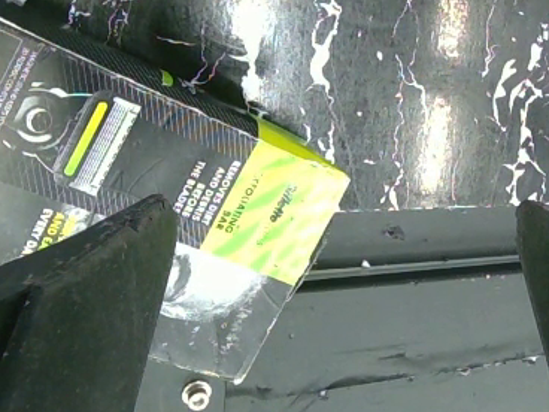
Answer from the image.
Input: If someone crossed the black-and-lime blister pack located at (21, 130) over to the gripper's opposite side, would it move right or left as seen by the camera?
Output: Right.
Input: If I nudge the black-and-lime blister pack located at (21, 130) horizontally to decrease its separation from the gripper, does it move right or left?
Output: Right.
